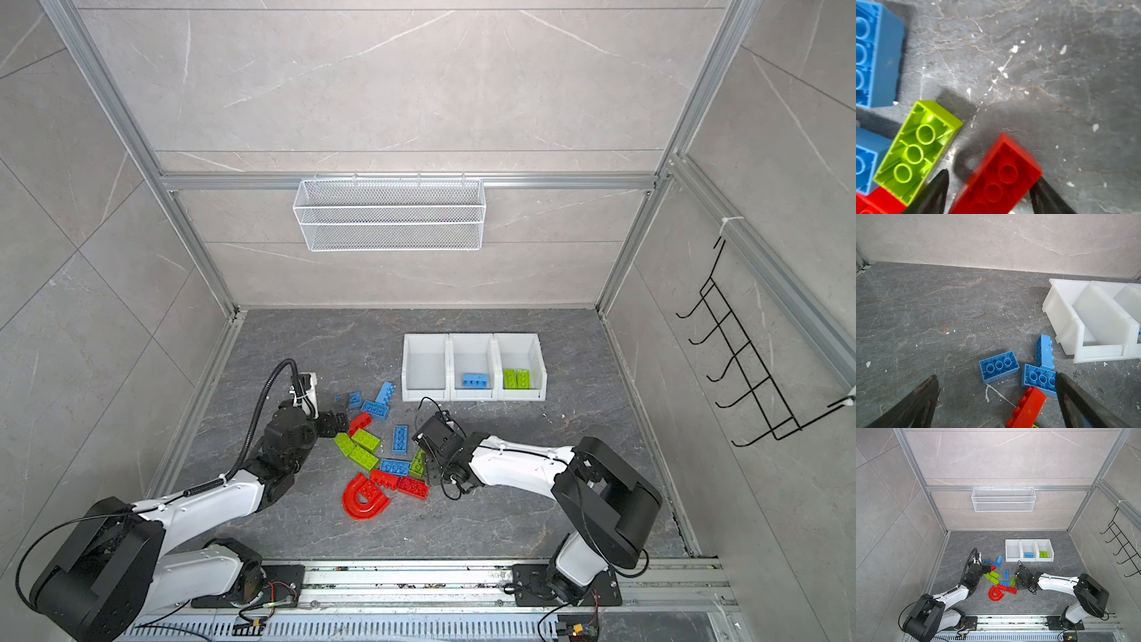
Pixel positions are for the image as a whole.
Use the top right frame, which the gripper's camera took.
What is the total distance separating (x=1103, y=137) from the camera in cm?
10.0

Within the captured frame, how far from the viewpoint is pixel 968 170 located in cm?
10.2

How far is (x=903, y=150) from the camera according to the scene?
3.46 inches

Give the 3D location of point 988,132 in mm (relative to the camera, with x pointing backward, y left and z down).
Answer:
(-100, 9, 20)

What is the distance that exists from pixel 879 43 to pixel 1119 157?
0.629 feet

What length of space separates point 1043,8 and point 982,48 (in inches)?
2.12

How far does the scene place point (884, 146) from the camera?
3.39 inches

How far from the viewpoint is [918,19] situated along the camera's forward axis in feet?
0.31

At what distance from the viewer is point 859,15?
79 mm

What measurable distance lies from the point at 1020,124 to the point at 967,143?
47 mm

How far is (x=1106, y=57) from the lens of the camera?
0.315 ft

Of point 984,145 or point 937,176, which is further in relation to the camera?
point 984,145

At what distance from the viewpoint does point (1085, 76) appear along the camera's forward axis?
0.318 ft

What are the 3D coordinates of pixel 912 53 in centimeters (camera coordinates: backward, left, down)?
(-9.5, 7.2, -4.2)

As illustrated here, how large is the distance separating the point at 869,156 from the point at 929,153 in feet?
0.16

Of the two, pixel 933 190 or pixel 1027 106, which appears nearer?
pixel 933 190
